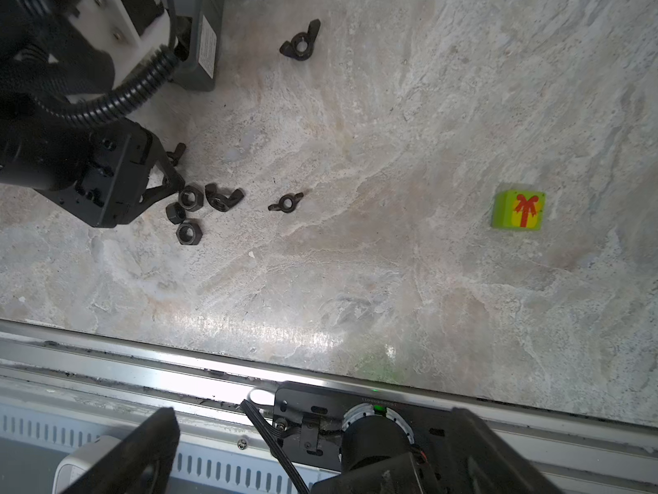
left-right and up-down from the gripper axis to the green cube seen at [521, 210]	170 millimeters right, 21 millimeters up
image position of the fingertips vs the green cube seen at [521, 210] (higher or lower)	lower
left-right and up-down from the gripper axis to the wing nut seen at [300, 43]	14 millimeters left, 142 millimeters up
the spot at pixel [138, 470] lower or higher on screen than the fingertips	lower
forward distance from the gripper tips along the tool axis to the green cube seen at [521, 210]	159 millimeters
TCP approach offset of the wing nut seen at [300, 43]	253 millimeters
